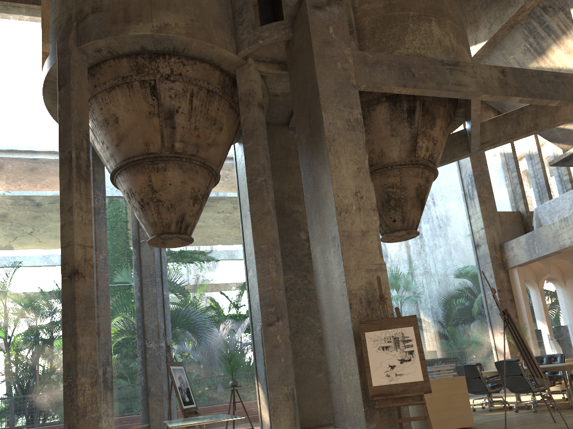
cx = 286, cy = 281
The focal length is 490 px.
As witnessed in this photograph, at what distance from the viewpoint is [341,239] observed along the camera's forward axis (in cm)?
652

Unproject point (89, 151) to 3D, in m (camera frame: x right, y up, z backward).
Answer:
(-2.98, 1.96, -7.42)

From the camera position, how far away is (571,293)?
1406cm

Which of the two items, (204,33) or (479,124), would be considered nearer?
(204,33)

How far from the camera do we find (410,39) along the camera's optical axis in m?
9.02

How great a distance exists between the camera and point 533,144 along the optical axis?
593 inches

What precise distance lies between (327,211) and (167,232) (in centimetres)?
316

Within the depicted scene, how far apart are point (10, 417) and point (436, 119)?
1346 inches

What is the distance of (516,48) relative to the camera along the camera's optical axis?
13235 millimetres

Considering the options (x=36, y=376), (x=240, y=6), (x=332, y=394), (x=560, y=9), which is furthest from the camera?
(x=36, y=376)

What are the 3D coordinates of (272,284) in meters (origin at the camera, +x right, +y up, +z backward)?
(-0.21, -0.05, -7.63)

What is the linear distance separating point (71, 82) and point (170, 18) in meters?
1.83

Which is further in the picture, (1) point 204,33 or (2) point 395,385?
(1) point 204,33

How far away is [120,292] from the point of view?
4420 centimetres

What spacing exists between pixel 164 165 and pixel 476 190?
30.9ft

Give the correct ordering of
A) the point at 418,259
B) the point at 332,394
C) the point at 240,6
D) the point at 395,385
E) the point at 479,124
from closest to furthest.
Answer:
the point at 395,385, the point at 332,394, the point at 240,6, the point at 479,124, the point at 418,259

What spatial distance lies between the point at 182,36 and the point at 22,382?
113 feet

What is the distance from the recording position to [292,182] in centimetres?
1051

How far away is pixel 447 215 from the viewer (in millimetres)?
57407

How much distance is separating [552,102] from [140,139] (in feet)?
25.8

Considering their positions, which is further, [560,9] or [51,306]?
[51,306]

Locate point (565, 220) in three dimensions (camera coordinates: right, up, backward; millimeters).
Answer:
(6634, 1442, -11695)

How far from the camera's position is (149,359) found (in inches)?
428
